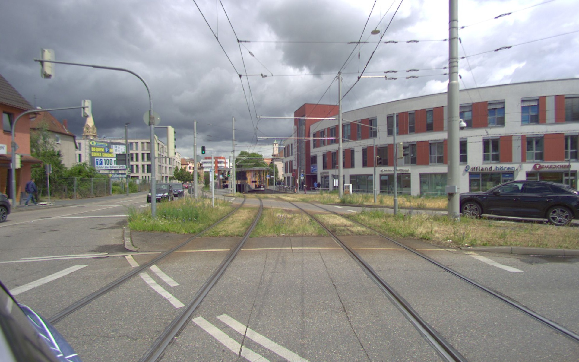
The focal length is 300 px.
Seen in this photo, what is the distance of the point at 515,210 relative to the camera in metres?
11.8

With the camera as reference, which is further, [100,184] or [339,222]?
[100,184]

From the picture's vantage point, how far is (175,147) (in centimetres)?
1141

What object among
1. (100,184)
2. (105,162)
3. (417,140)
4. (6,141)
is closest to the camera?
(6,141)

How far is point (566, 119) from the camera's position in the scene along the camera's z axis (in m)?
31.7

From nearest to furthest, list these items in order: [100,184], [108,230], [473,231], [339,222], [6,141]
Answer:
1. [473,231]
2. [108,230]
3. [339,222]
4. [6,141]
5. [100,184]

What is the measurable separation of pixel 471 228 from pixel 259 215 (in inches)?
395

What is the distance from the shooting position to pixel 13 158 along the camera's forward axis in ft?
66.4

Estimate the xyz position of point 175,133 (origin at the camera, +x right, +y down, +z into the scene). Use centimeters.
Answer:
(-418, -171, 1148)

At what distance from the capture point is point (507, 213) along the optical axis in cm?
1198

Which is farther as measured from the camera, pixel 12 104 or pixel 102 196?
pixel 102 196

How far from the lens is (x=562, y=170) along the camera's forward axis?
31790 mm

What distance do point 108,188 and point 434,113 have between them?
4015cm

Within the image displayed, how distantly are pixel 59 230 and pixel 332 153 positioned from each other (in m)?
42.4

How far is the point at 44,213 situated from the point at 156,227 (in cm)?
1413

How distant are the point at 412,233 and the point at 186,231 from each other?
22.5 feet

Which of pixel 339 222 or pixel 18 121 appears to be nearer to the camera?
pixel 339 222

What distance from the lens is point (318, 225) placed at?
12.5 meters

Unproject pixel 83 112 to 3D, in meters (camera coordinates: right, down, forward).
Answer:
(-12.01, -3.90, 17.93)

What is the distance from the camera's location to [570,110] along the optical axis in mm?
31821

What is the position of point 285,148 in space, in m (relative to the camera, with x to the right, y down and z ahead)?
(0.17, -7.99, 78.66)

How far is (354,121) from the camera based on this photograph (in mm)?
45318

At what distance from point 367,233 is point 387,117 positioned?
34411 millimetres
